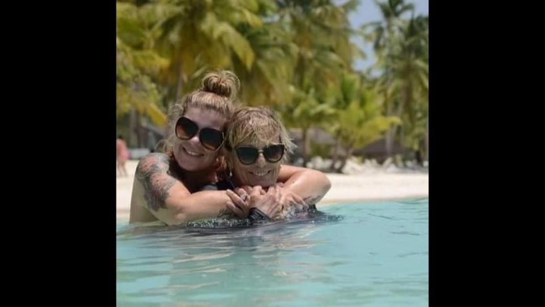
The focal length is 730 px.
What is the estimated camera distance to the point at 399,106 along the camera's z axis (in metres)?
34.7

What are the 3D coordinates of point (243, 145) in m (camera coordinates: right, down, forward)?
(-0.18, -0.05, 4.57)

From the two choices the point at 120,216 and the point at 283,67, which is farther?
the point at 283,67

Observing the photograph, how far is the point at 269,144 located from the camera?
4.61 m

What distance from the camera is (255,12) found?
24312mm

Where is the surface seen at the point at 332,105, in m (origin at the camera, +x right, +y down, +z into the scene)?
(2.43, -1.93, 29.53)

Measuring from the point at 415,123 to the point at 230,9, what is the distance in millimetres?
16474

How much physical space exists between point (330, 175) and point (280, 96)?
3437 mm

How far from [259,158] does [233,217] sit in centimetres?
41

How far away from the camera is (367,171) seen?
1125 inches

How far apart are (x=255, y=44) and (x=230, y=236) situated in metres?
18.6

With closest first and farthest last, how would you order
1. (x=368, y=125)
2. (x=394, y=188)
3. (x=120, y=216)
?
(x=120, y=216)
(x=394, y=188)
(x=368, y=125)

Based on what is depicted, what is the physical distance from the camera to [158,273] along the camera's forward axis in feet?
12.4

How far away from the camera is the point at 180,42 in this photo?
2025 centimetres

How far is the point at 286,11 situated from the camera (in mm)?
30781

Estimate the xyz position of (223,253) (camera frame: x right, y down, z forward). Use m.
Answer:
(-0.27, 0.55, 4.03)

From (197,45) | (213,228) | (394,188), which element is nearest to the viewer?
(213,228)

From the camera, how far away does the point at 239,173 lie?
183 inches

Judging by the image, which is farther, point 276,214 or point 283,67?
point 283,67

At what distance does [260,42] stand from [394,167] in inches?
432

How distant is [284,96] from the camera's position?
2308 centimetres

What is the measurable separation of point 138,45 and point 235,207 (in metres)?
16.5

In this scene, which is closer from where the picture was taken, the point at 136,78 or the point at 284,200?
the point at 284,200
